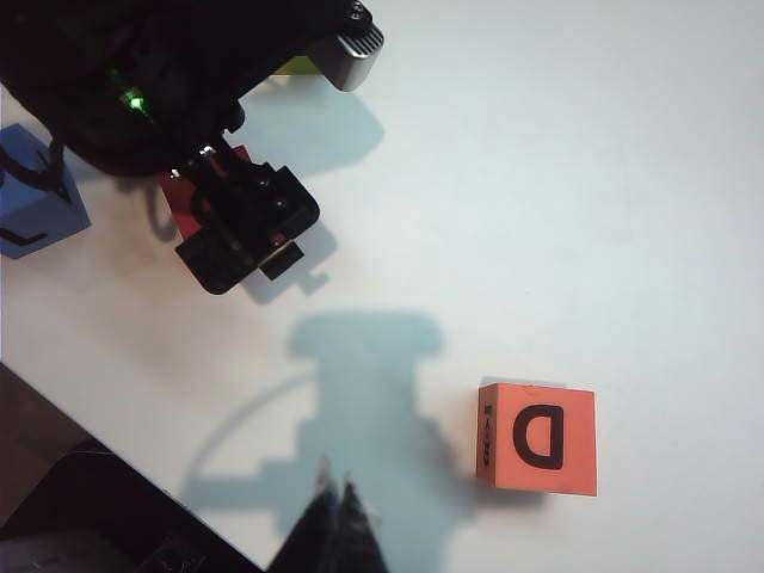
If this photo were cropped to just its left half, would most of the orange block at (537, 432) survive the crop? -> No.
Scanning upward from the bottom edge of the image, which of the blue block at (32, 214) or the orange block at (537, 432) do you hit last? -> The blue block.
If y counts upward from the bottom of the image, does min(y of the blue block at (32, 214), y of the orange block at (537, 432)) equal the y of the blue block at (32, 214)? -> No.
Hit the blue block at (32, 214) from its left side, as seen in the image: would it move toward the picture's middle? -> Yes.
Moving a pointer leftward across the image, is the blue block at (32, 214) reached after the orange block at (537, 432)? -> Yes.
